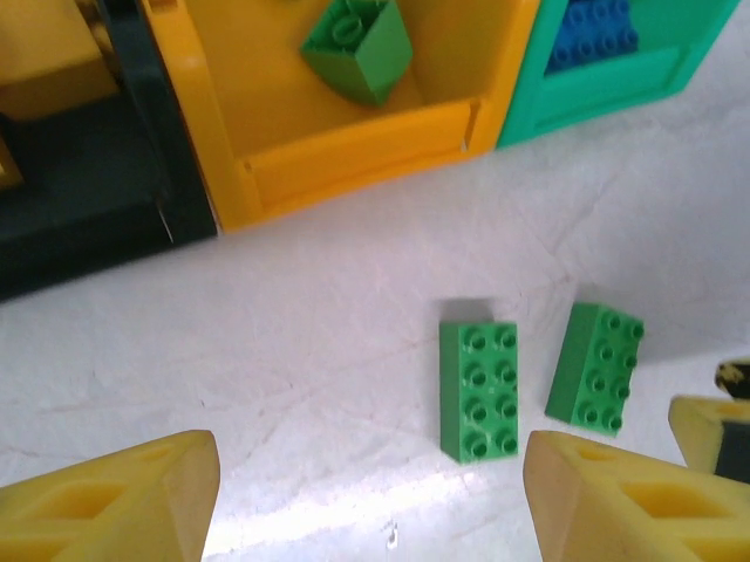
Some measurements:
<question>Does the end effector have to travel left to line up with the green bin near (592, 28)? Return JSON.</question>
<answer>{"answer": false}</answer>
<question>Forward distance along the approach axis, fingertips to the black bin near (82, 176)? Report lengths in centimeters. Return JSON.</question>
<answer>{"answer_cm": 10.7}</answer>
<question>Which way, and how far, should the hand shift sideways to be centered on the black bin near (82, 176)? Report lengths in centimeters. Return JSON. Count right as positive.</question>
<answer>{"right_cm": -11.0}</answer>
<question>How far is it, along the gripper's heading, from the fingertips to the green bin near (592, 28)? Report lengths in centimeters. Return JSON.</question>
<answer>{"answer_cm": 19.3}</answer>
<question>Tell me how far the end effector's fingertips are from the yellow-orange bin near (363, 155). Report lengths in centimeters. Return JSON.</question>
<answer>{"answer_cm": 11.4}</answer>
